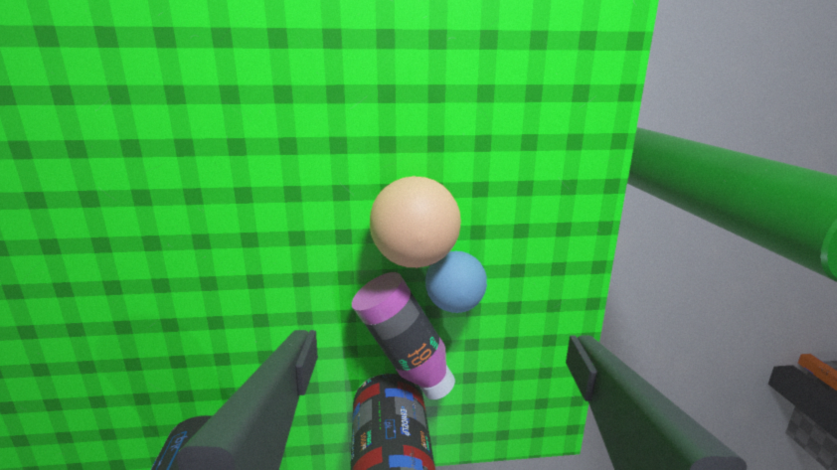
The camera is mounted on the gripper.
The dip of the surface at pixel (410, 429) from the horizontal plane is 90°.
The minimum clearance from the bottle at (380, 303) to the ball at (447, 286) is 1.1 centimetres.
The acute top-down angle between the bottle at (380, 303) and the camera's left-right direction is 62°.
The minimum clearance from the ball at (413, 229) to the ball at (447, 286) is 0.8 centimetres.
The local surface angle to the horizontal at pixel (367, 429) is 90°.
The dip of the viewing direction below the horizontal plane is 68°.
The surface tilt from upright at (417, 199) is 42°.
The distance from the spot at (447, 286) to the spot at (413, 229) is 6.5 centimetres.
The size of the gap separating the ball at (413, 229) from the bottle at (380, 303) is 1.8 centimetres.
